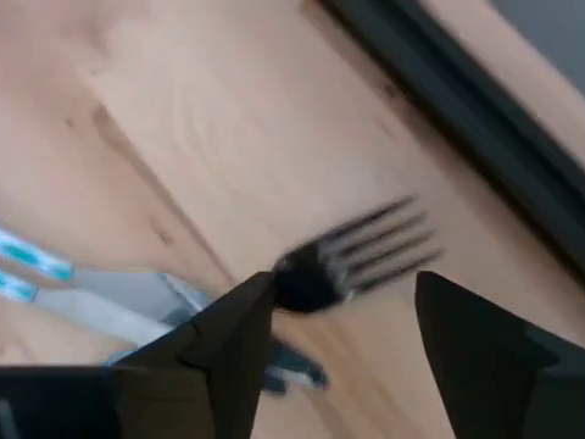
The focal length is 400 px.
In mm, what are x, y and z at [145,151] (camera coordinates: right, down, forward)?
(-59, -27, 163)

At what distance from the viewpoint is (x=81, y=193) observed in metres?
0.168

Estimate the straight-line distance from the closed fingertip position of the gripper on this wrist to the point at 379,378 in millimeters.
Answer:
49

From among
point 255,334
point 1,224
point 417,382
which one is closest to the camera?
point 255,334

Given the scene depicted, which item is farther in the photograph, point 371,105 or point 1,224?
point 1,224

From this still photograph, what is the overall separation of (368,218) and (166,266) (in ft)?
0.264

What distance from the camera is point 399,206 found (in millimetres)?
139

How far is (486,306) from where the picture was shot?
8.1 cm

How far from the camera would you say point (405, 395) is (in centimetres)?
13.4

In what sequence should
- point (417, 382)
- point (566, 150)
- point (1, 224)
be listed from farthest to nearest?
point (1, 224) → point (417, 382) → point (566, 150)

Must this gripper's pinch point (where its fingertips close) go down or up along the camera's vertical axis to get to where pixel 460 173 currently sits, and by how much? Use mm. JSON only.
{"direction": "up", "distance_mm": 35}

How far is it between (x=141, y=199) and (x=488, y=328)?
0.444ft

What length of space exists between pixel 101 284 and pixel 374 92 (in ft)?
0.431

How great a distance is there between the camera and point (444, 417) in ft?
0.430

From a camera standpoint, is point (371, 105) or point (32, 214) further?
point (32, 214)

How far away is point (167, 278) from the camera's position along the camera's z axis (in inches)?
6.16

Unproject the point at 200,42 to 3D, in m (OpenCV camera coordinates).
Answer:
(-0.037, -0.072, 0.161)

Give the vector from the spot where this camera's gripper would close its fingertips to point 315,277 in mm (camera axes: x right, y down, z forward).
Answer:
(-7, 2, 34)

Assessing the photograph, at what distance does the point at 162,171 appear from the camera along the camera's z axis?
0.526 ft

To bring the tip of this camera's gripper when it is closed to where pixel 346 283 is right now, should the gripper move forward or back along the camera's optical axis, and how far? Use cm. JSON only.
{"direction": "forward", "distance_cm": 3.1}

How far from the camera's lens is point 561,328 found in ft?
0.410

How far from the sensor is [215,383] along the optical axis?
2.50 inches

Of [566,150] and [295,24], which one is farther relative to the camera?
[295,24]

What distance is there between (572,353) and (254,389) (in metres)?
0.062

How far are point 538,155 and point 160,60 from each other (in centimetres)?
14.5

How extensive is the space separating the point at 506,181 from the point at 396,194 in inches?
1.40

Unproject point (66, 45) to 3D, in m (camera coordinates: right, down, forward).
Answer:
(-0.098, -0.076, 0.175)
